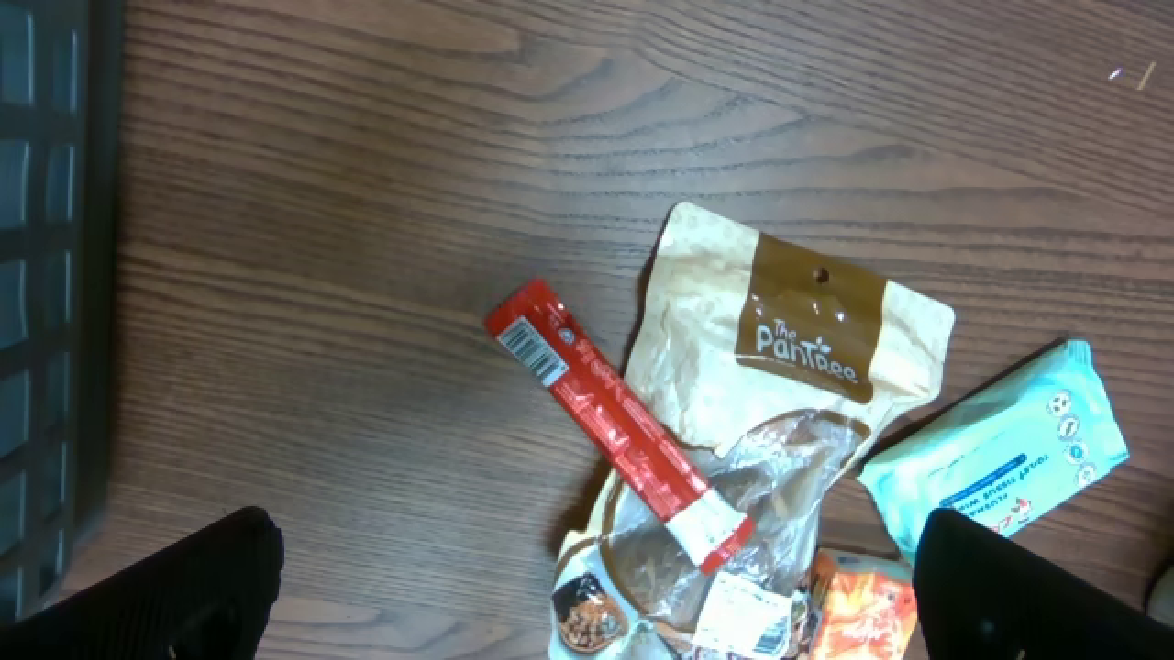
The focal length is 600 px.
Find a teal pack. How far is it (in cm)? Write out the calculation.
Pixel: (1024, 442)
Endpoints: (886, 526), (1107, 397)
Apparent size = √((1107 - 886)² + (526 - 397)²) = 256 px
Real size ≈ 12.8 cm
Distance = focal length × real size / apparent size = 600 × 12.8 / 256 = 30.0 cm
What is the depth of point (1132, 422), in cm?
32.5
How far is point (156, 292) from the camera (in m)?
0.252
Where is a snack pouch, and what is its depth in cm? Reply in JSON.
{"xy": [789, 349], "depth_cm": 26.5}
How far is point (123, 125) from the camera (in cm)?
23.6
